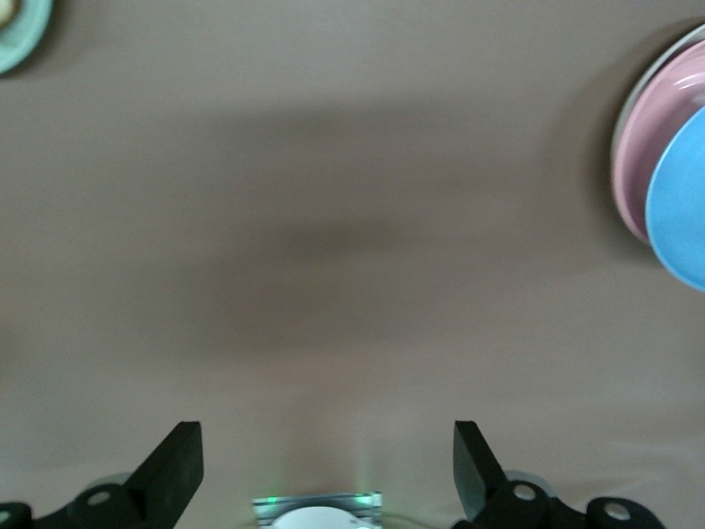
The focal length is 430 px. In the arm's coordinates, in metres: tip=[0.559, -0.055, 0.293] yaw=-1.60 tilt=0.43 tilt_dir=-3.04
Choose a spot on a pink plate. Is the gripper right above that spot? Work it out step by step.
Pink plate: at (674, 94)
Going straight down, the gripper lands at: (325, 184)
Error right in the image ≈ 0.324 m
Error up in the image ≈ 0.076 m
Image right, in the arm's axes = (cos(yaw), sin(yaw)) = (cos(-1.60), sin(-1.60)) = (-0.029, -1.000)
Image up, in the arm's axes = (-sin(yaw), cos(yaw)) = (1.000, -0.029)
Move = error right * image right + error up * image up = 0.324 * (-0.029, -1.000) + 0.076 * (1.000, -0.029) = (0.067, -0.326) m
Target = tip + move = (0.559, -0.055) + (0.067, -0.326) = (0.626, -0.381) m
Length of the move = sqrt(0.067^2 + (-0.326)^2) = 0.333 m
Lined up (within 0.02 m)? 0.333 >= 0.02, so no
